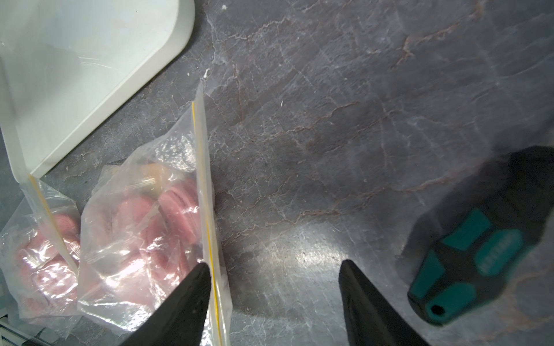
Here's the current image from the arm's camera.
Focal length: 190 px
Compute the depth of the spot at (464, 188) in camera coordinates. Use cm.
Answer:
I'd estimate 9.8 centimetres.
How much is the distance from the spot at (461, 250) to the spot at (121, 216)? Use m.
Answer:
Roughly 0.221 metres in a straight line.
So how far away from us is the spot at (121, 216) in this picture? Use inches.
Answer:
The depth is 6.3 inches.
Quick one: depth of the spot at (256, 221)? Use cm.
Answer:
Estimated at 15.2 centimetres.
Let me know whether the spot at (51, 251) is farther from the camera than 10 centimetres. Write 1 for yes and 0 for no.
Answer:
1
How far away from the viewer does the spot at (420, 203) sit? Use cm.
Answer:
The camera is 10.6 centimetres from the spot at (420, 203).
